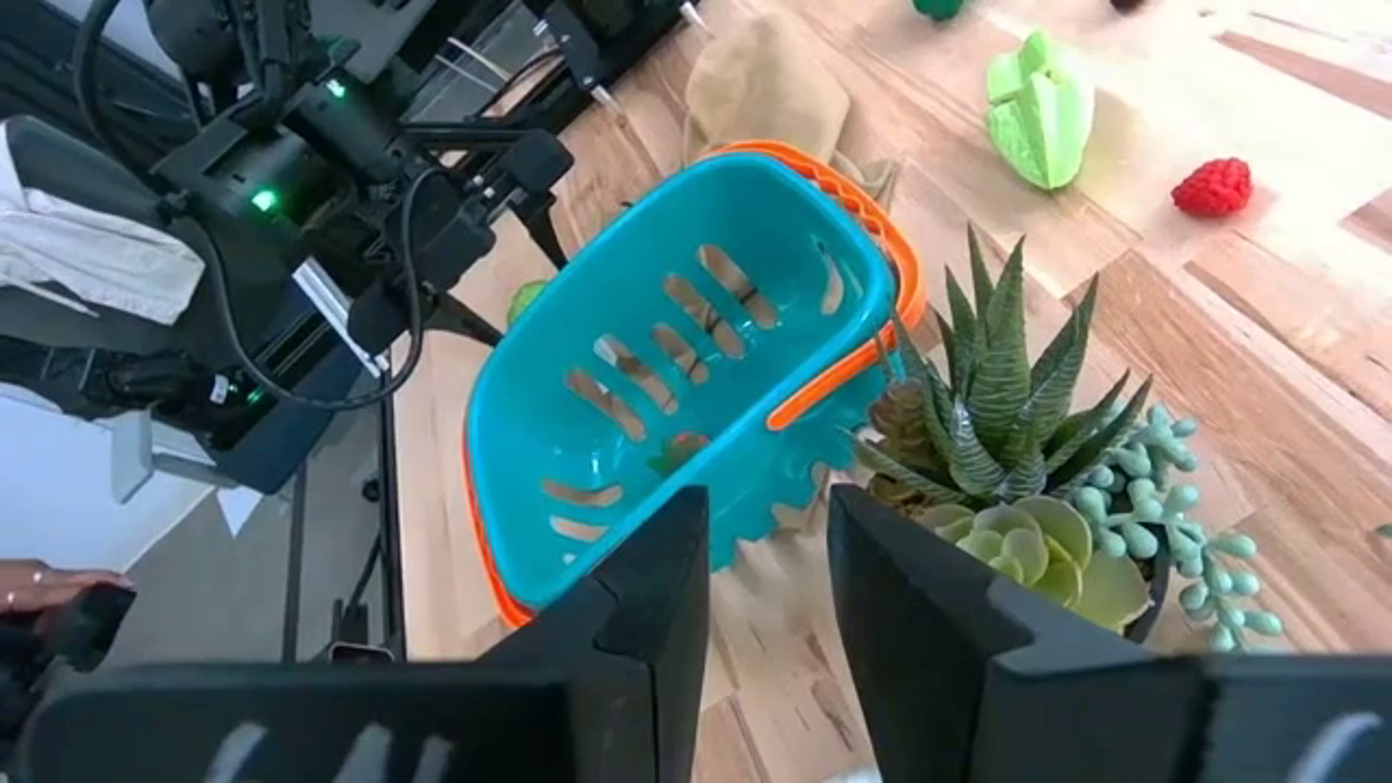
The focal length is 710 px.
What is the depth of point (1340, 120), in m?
0.287
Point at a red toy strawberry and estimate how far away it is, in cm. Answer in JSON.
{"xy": [1210, 194], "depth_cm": 29.0}
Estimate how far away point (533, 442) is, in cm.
39.7
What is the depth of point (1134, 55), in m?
0.355
